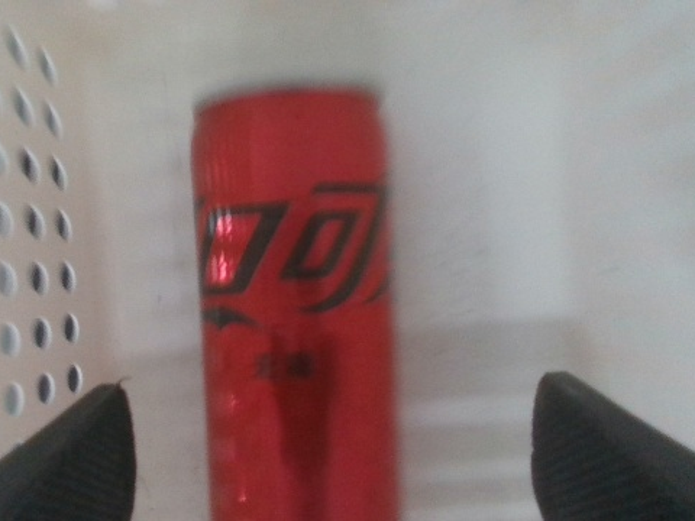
The slim red soda can at x=288, y=291 right of the gripper? (Y/N) Answer: N.
Advance the TCP 4 inches along its approach direction: would it remain short of the slim red soda can at x=288, y=291? (Y/N) Answer: N.
